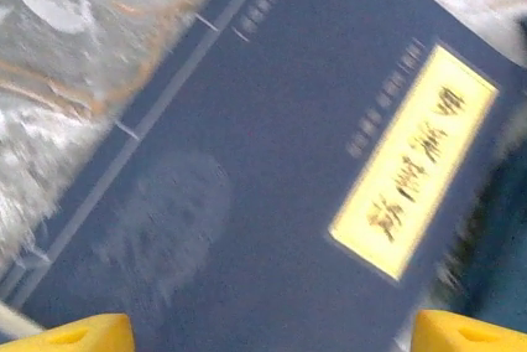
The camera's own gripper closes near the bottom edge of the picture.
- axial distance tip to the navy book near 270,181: 9.5 cm
